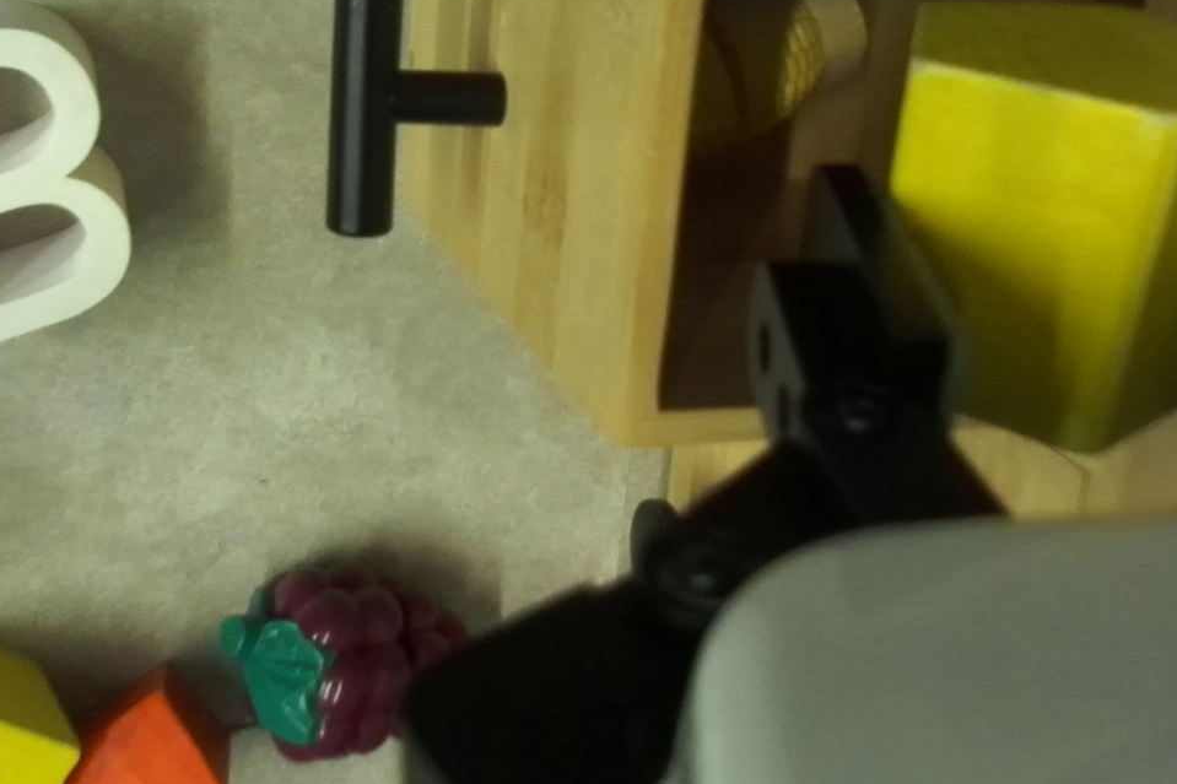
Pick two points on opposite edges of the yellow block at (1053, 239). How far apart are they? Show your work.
True size ≈ 5.3 cm
Endpoints: (996, 424), (1125, 10)
Size in pixels = √((1125 − 996)² + (424 − 10)²) = 434 px
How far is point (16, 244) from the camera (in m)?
0.310
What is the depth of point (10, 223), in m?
0.309
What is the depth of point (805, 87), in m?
0.315
